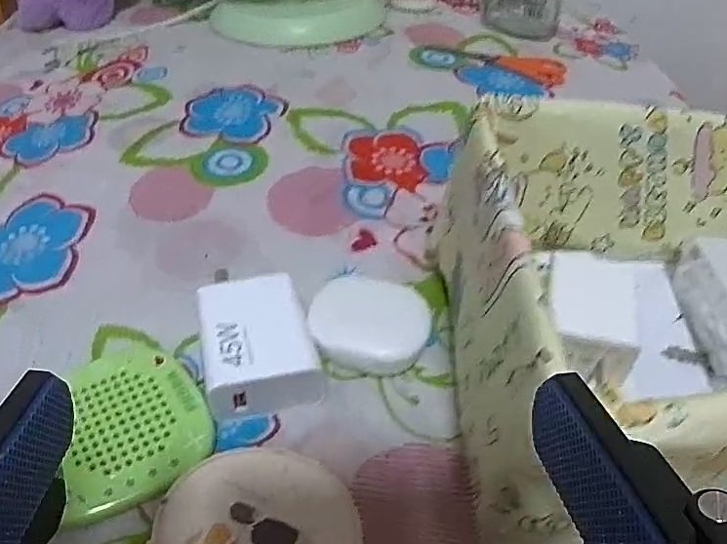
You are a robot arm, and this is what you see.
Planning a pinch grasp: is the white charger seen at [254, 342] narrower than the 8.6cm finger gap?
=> Yes
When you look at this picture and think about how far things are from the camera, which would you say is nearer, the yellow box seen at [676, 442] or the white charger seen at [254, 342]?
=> yellow box
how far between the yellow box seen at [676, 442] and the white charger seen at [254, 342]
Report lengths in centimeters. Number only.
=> 16.1
